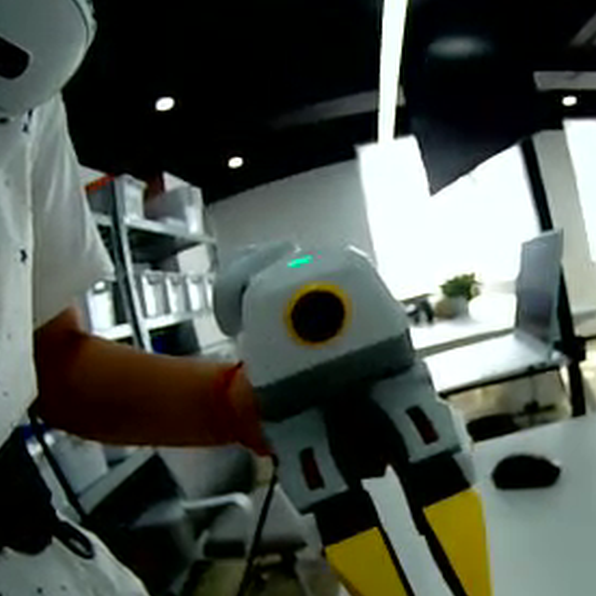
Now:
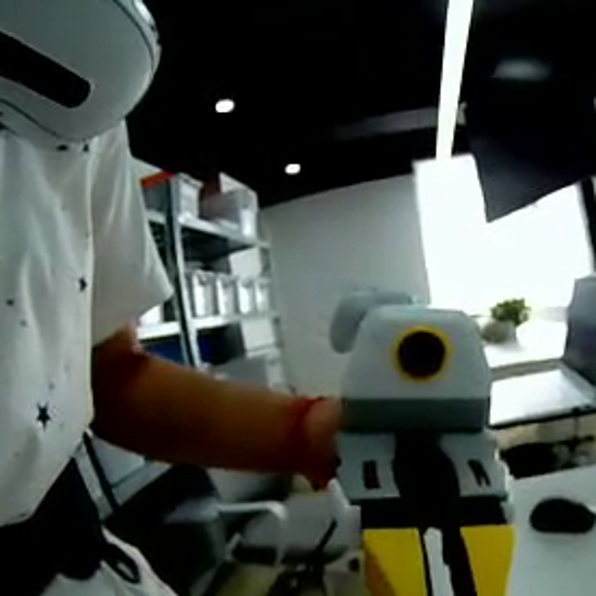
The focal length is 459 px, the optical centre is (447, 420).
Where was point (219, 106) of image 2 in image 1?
[159, 104]
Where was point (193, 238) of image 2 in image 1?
[140, 239]
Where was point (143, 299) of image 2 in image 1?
[84, 275]
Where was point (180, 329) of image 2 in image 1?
[132, 330]
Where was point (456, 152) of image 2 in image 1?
[398, 134]
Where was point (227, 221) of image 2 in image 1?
[173, 219]
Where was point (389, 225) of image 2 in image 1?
[335, 211]
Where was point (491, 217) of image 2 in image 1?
[434, 190]
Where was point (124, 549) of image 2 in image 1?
[77, 528]
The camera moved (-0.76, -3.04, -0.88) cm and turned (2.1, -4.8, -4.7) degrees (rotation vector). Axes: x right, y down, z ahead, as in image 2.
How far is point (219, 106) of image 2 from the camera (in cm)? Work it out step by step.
In image 1: (159, 104)
Lens distortion: too large to triangulate
Estimated depth ≈ 188.9 cm
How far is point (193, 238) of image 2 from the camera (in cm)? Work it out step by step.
In image 1: (140, 239)
Lens distortion: too large to triangulate
Estimated depth ≈ 205.2 cm
